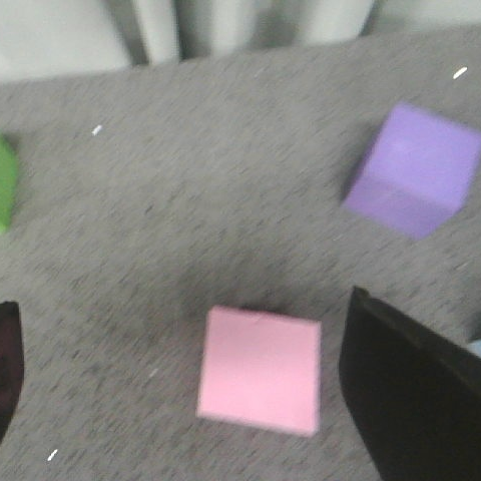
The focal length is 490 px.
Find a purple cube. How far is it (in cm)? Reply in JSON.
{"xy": [412, 182], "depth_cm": 31.0}
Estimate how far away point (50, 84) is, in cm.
41.7
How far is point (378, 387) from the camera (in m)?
0.093
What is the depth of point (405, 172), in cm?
31.2
